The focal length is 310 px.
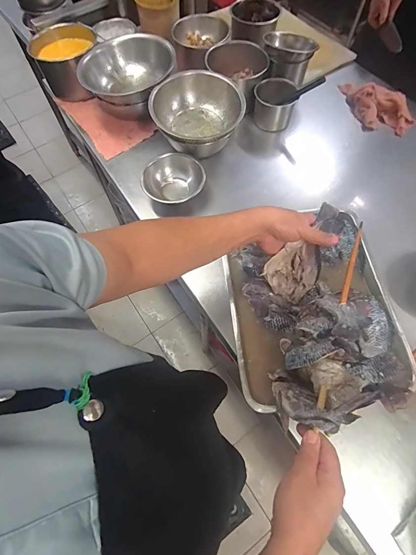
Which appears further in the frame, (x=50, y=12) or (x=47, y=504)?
(x=50, y=12)

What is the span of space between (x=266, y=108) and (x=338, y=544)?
1.348 metres

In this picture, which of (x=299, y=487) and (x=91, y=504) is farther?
(x=299, y=487)

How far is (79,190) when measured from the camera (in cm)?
171.2

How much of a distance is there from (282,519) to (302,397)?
0.164 m

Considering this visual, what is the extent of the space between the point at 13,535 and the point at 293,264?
0.524m

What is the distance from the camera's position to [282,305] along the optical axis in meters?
0.589

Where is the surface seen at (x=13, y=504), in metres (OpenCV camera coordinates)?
(-0.105, 0.123, 0.166)

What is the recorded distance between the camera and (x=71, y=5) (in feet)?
2.859

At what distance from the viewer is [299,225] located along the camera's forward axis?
19.87 inches

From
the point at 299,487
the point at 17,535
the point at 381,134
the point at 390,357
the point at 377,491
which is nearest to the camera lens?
the point at 17,535

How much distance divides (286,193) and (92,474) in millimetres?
713

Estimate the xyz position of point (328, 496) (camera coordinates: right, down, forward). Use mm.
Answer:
(139, 251, 359)

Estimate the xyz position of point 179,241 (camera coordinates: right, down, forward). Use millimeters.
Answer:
(-41, -54, 447)

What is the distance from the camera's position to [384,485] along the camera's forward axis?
0.521 meters

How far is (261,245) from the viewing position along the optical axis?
1.778ft

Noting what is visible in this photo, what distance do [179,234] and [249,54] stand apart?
716mm

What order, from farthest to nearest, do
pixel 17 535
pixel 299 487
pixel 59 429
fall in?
pixel 299 487 → pixel 59 429 → pixel 17 535

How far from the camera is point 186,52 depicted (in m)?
0.841

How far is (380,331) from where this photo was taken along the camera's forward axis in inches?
22.15

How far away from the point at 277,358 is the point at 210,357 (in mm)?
852

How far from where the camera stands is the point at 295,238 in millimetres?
525
